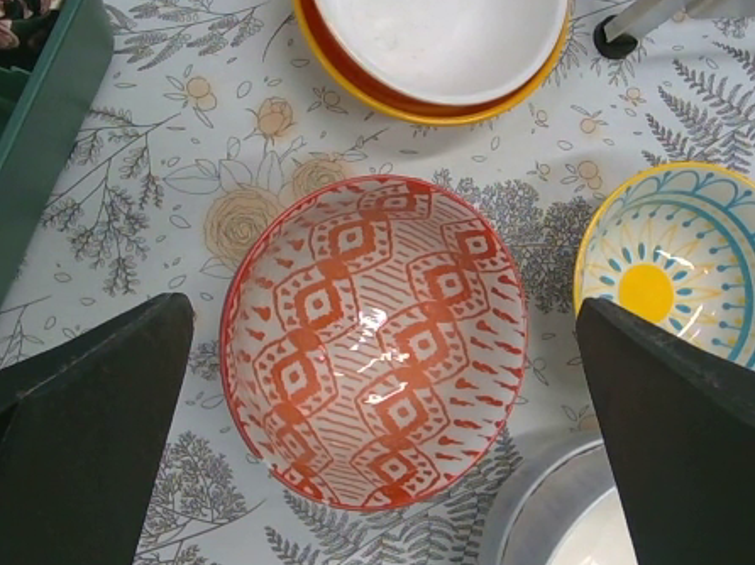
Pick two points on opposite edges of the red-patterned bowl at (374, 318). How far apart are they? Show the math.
Physical size ~ 11.6 cm
Edges: (367, 509), (380, 176)
Apparent size = sqrt((380 - 367)**2 + (509 - 176)**2) = 333 px
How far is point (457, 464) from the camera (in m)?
0.246
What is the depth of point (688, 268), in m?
0.342
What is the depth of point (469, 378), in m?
0.269
